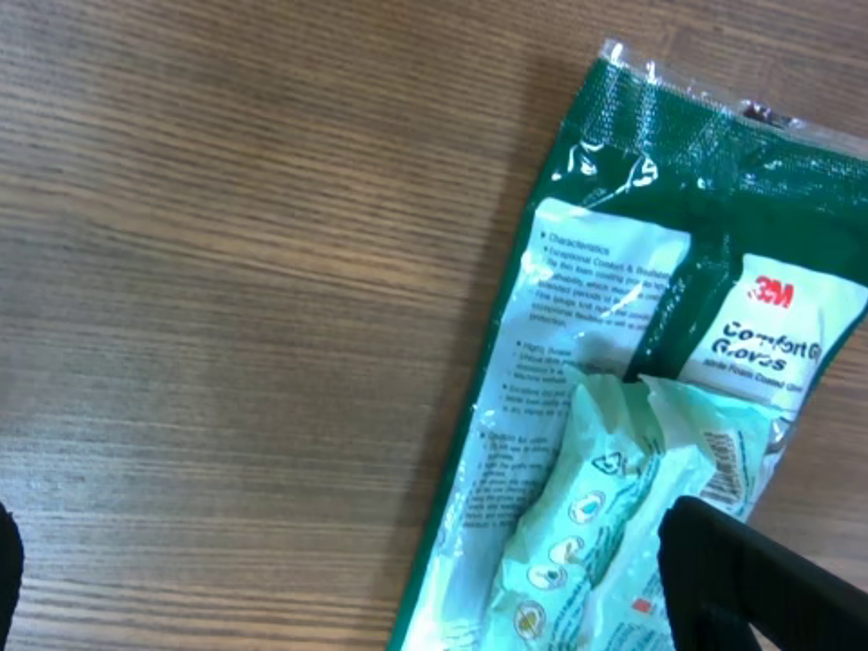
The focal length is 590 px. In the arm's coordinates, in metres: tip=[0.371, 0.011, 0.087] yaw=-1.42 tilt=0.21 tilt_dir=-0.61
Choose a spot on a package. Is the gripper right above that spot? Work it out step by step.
Package: pixel (720, 219)
Spot straight below the gripper: (307, 340)
Error right in the picture ≈ 0.130 m
Error up in the picture ≈ 0.039 m
Picture right, in the arm's axes = (cos(yaw), sin(yaw)) = (cos(-1.42), sin(-1.42)) = (0.150, -0.989)
Picture up, in the arm's axes = (-sin(yaw), cos(yaw)) = (0.989, 0.150)
Move = error right * picture right + error up * picture up = 0.130 * (0.150, -0.989) + 0.039 * (0.989, 0.150) = (0.058, -0.123) m
New position = tip + move = (0.371, 0.011) + (0.058, -0.123) = (0.429, -0.112) m
Distance to move = sqrt(0.058^2 + (-0.123)^2) = 0.136 m
Lined up (within 0.02 m)? 0.136 >= 0.02, so no
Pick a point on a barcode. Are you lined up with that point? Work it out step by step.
Barcode: pixel (724, 489)
Spot straight below the gripper: (307, 340)
Error right in the picture ≈ 0.128 m
Error up in the picture ≈ -0.043 m
Picture right, in the arm's axes = (cos(yaw), sin(yaw)) = (cos(-1.42), sin(-1.42)) = (0.150, -0.989)
Picture up, in the arm's axes = (-sin(yaw), cos(yaw)) = (0.989, 0.150)
Move = error right * picture right + error up * picture up = 0.128 * (0.150, -0.989) + (-0.043) * (0.989, 0.150) = (-0.023, -0.133) m
New position = tip + move = (0.371, 0.011) + (-0.023, -0.133) = (0.348, -0.122) m
Distance to move = sqrt((-0.023)^2 + (-0.133)^2) = 0.135 m
Lined up (within 0.02 m)? 0.135 >= 0.02, so no
